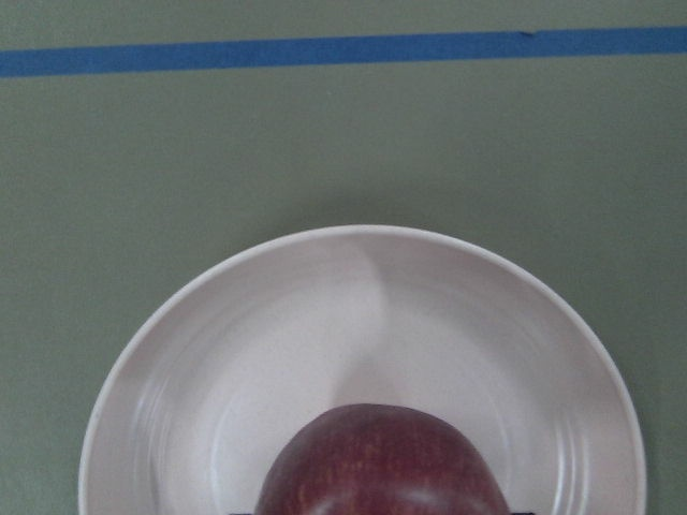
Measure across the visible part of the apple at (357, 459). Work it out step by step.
Real size: about 6.8 cm
Opposite edges: (276, 459), (482, 459)
Apparent size = 482 - 276 = 206 px
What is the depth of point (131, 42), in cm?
18.9
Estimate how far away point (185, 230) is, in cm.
19.6
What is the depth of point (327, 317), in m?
0.19
